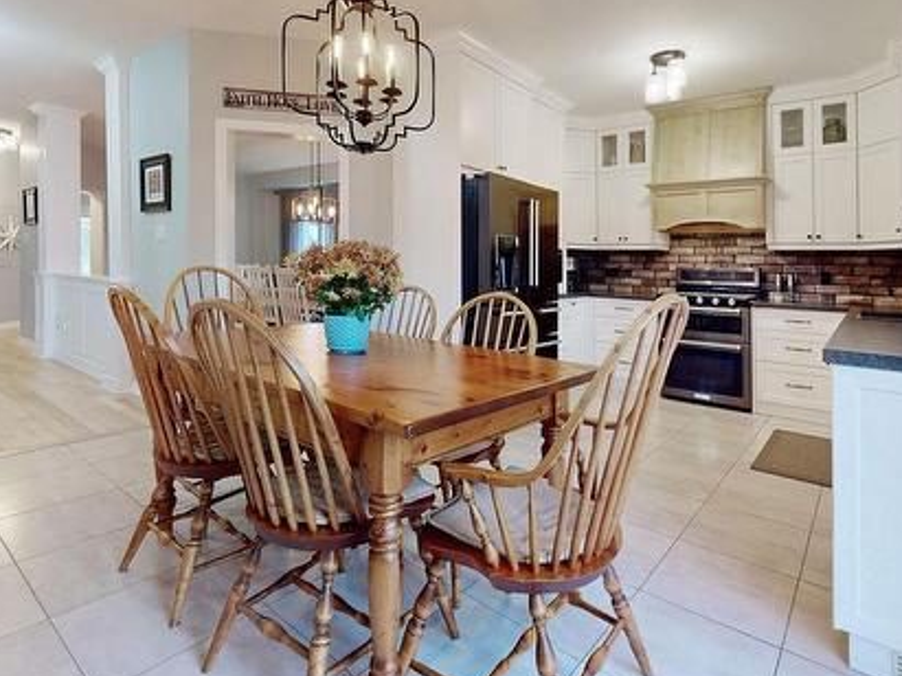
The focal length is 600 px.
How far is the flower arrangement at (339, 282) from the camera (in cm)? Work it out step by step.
Endpoints: (295, 278), (402, 278)
Physical size: about 35.7 cm
Apparent size = 402 - 295 = 107 px
Distance from the camera = focal length * physical size / apparent size = 600 * 35.7 / 107 = 200.2 cm
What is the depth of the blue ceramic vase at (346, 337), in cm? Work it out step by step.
Endpoints: (325, 334), (370, 334)
Physical size: about 15.9 cm
Apparent size = 370 - 325 = 45 px
Distance from the camera = focal length * physical size / apparent size = 600 * 15.9 / 45 = 212.0 cm
